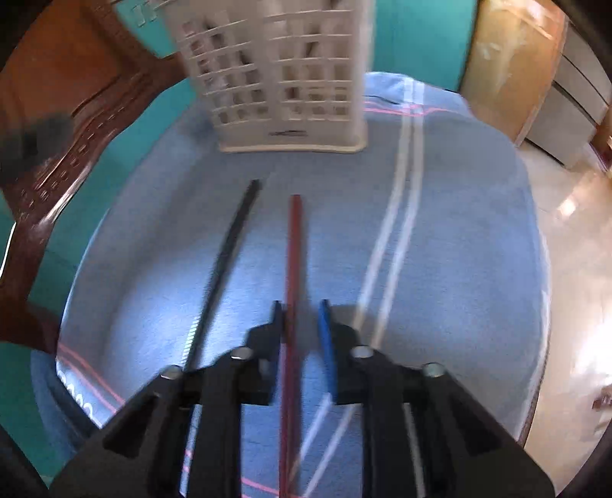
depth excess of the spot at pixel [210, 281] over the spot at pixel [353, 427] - 0.044 metres.
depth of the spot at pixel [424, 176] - 0.161 metres.
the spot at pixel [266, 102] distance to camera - 0.152 metres.
